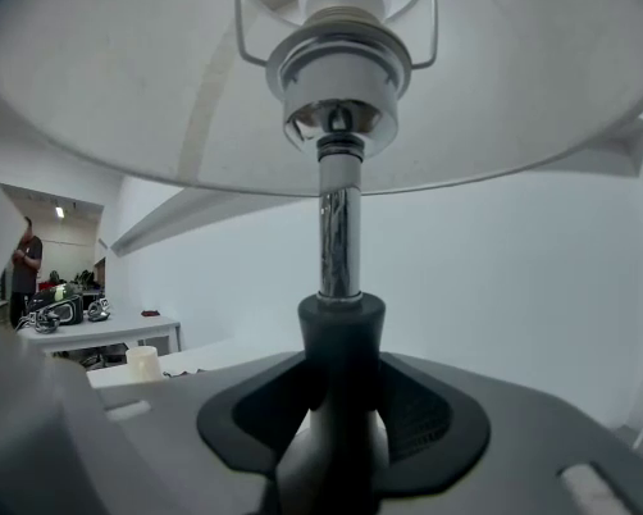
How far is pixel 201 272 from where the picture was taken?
3.144ft

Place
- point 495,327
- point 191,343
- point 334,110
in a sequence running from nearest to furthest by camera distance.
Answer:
point 334,110
point 495,327
point 191,343

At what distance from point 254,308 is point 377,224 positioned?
0.56m

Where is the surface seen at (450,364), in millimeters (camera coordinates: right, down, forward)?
(340, 292, 411)

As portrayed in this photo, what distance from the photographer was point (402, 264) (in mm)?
497

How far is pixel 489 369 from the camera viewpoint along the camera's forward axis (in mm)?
356

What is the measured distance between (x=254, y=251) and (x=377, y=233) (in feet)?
1.63

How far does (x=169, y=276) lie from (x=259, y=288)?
90.6 centimetres

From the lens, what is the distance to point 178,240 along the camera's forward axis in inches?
44.71

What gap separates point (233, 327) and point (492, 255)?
0.98 metres

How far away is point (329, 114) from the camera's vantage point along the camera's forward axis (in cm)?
6.5

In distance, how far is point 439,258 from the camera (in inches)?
17.70

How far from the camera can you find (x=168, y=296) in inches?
45.93

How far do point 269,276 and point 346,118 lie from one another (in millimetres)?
698

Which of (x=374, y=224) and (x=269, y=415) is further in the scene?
(x=374, y=224)

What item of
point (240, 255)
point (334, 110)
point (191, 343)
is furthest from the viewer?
point (191, 343)

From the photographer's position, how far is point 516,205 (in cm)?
35.1

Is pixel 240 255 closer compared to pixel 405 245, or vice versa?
pixel 405 245

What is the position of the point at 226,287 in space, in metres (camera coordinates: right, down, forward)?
(-0.437, 0.135, 0.846)

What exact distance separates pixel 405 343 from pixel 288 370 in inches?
19.64

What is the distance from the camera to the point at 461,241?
1.391ft

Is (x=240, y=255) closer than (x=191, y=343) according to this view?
Yes

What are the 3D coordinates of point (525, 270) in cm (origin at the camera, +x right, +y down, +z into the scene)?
(51.7, 3.4, 33.5)
